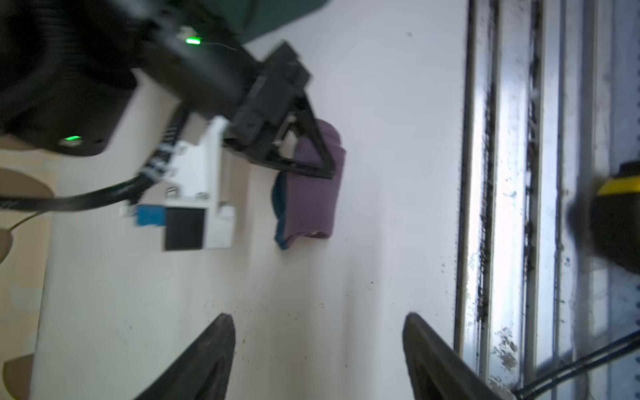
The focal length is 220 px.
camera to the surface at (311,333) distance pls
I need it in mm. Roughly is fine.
I'd say 237 millimeters.
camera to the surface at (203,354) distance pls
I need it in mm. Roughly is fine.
I'd say 71 millimeters.
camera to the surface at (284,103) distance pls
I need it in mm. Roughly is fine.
I'd say 144 millimeters.
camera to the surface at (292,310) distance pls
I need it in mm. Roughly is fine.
I'd say 246 millimeters.
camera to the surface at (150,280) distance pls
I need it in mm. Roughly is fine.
I'd say 333 millimeters.
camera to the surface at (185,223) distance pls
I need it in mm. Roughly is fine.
I'd say 153 millimeters.
